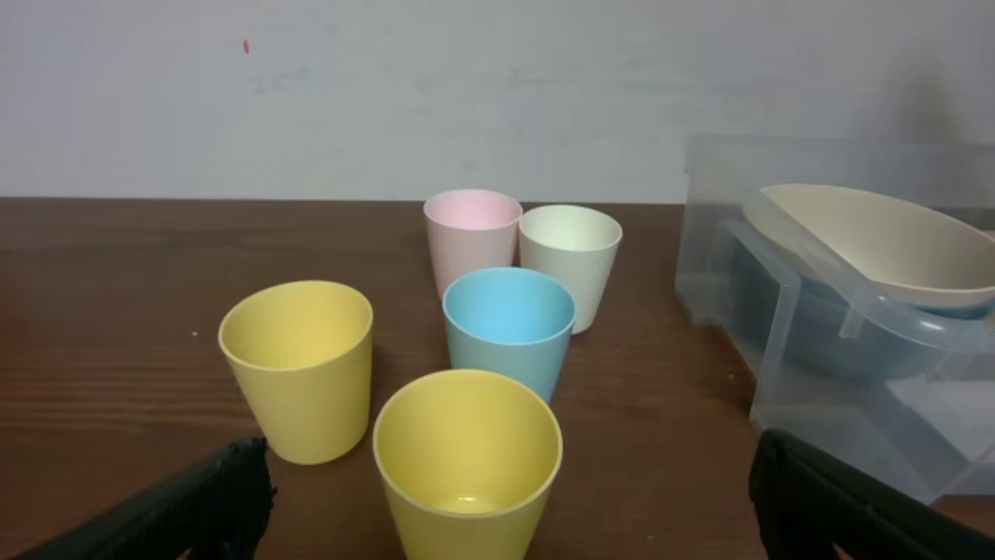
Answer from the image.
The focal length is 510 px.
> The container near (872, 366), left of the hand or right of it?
right
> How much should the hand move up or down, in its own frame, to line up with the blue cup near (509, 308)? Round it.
9 centimetres down
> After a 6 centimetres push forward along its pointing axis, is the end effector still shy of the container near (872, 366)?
yes
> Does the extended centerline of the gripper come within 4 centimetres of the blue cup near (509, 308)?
no
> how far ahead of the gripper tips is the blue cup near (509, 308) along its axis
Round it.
21 centimetres
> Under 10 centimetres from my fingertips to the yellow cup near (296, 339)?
no
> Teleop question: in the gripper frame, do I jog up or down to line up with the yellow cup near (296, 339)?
down
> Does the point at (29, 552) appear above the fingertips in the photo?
no
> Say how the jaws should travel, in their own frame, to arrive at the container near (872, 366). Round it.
17 centimetres right, then 7 centimetres down, then 12 centimetres forward
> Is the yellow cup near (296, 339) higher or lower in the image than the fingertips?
higher
